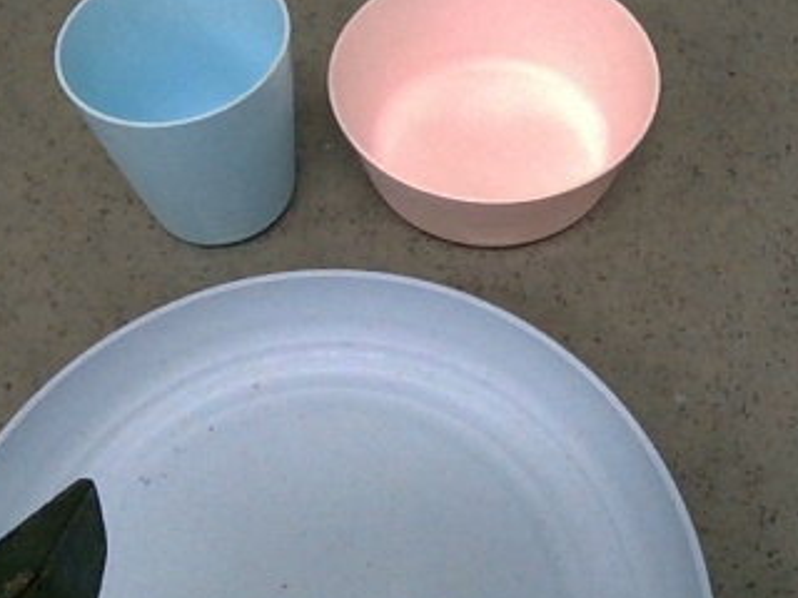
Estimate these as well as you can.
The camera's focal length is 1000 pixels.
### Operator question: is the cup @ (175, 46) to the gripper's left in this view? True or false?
true

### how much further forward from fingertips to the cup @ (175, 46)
10.8 in

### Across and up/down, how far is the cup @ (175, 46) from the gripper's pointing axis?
left: 3.6 in and down: 1.4 in

